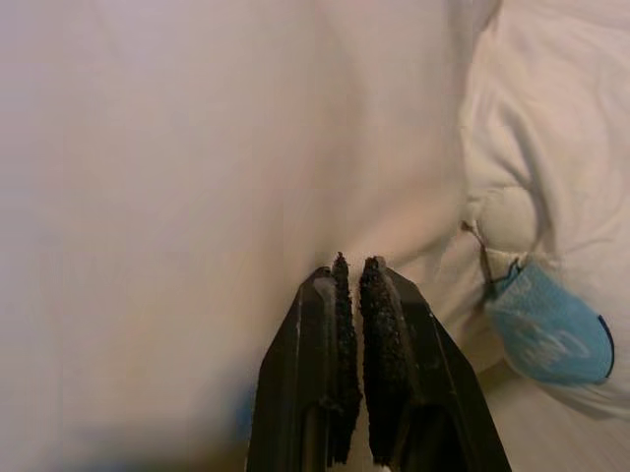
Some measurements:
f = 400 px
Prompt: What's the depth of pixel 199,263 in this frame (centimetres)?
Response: 8.9 cm.

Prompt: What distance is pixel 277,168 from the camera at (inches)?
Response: 3.8 in.

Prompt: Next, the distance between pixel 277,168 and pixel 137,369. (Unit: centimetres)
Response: 5.4 cm.

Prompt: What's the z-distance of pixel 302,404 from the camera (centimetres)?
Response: 6.5 cm.

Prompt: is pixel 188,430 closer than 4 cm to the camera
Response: No.

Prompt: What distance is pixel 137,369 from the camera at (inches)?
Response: 3.3 in.

